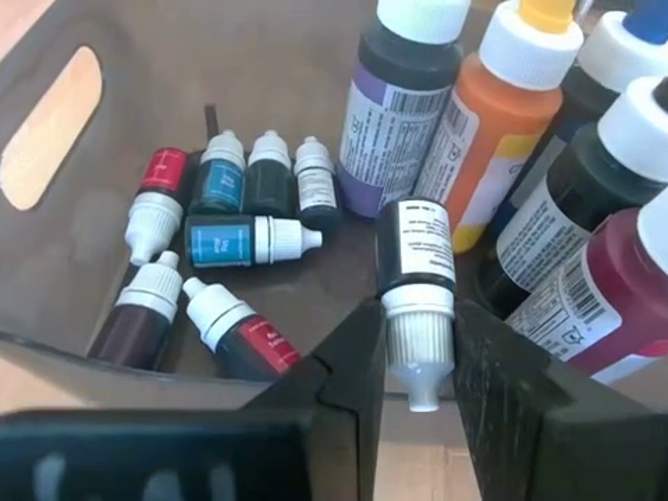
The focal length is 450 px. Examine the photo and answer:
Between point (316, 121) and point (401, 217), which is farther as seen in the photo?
point (316, 121)

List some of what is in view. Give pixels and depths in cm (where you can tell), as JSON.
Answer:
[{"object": "white cap", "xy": [422, 17]}, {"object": "small black dropper bottle", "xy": [415, 279], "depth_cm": 9.8}]

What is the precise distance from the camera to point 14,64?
0.113m

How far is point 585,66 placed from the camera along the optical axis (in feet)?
0.442

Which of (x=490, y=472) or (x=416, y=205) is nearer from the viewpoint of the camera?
(x=490, y=472)

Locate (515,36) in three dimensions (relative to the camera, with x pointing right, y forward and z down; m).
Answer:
(0.051, 0.119, -0.060)

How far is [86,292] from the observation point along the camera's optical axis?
6.21 inches

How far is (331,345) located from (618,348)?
0.077 meters

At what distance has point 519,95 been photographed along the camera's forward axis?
0.418 ft

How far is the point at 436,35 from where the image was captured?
0.128m

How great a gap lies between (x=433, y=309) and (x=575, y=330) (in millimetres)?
48

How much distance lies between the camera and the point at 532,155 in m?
0.152

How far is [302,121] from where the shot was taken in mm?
199

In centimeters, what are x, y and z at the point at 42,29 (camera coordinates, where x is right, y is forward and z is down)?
(-7.5, 12.2, -5.7)

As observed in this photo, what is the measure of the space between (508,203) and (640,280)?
0.274 ft

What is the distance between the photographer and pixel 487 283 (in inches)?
6.82

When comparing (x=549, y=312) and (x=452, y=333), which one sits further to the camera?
(x=549, y=312)

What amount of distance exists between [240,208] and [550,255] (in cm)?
11.1
